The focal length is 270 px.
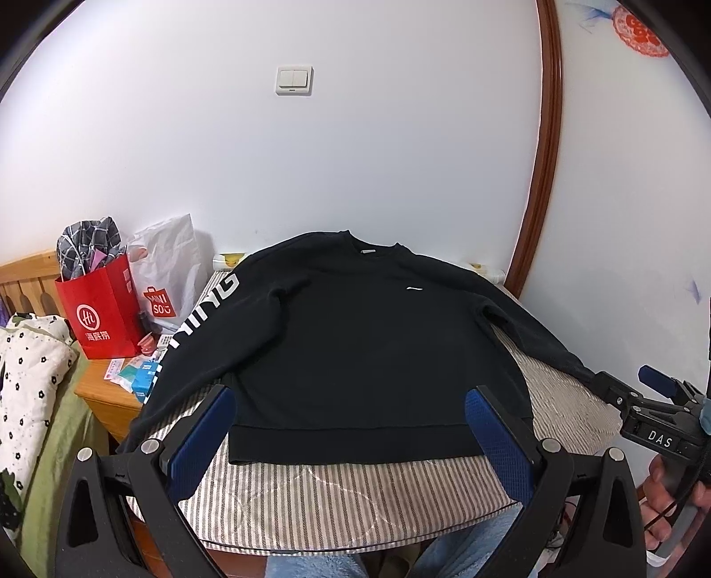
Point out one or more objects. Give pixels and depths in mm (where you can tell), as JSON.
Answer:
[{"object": "red paper bag", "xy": [105, 311]}, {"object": "white shopping bag", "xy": [171, 271], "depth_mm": 573}, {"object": "wooden nightstand", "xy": [107, 396]}, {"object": "striped cushioned tabletop", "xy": [356, 494], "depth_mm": 262}, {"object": "light switch", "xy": [293, 80], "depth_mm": 484}]

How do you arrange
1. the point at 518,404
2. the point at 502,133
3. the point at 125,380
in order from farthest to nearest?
the point at 502,133, the point at 125,380, the point at 518,404

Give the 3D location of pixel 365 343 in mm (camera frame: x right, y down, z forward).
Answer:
(25, 64, 487)

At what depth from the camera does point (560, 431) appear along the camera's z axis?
1.096ft

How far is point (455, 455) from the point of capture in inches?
12.11

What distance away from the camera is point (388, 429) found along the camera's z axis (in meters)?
0.335

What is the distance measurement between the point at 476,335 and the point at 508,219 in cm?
48.5

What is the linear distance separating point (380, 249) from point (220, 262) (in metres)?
0.435

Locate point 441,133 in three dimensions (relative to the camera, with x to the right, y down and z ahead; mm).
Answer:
(245, -472, 602)

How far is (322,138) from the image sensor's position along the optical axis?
0.583m

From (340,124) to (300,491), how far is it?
2.404 ft

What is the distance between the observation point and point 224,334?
1.462 feet

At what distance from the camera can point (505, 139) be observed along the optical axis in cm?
61.4

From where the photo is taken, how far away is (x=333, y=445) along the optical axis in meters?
0.310

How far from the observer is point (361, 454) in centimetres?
30.5

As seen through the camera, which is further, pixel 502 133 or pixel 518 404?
pixel 502 133

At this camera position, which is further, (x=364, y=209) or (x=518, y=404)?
(x=364, y=209)

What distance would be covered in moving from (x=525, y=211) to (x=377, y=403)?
2.662 ft
